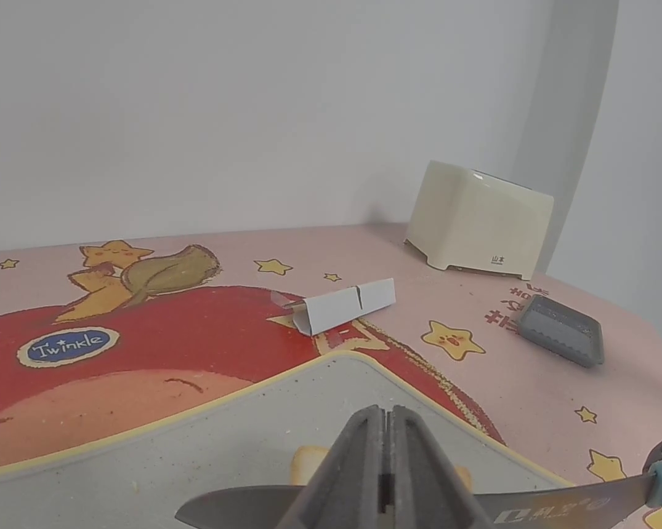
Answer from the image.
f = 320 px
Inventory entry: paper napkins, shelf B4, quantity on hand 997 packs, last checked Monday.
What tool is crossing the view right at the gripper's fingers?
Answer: a knife
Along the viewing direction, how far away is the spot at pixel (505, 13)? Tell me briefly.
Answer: It's about 72.7 cm away.
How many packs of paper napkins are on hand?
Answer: There are 997 packs of paper napkins on hand.
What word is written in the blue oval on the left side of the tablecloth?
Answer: Twinkle
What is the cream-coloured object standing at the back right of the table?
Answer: a toaster
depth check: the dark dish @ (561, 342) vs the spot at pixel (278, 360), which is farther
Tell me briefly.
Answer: Looks like the dark dish @ (561, 342).
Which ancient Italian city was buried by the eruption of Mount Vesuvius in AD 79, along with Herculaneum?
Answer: Pompeii
